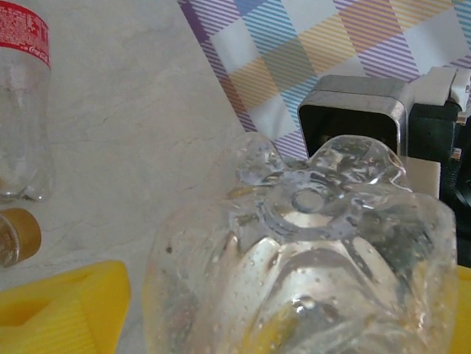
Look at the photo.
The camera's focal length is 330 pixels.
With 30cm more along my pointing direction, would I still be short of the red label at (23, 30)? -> no
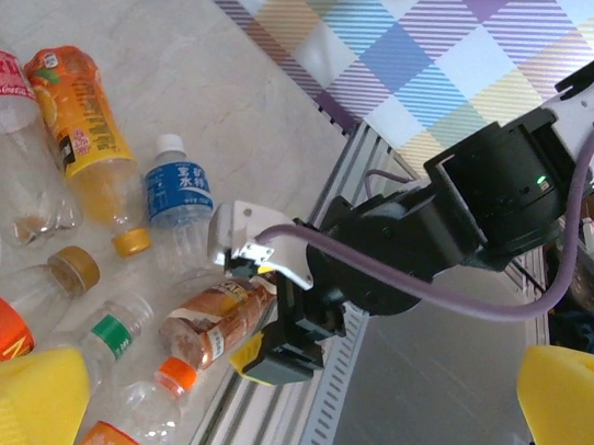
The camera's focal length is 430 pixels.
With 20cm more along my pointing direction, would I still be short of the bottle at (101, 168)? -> yes
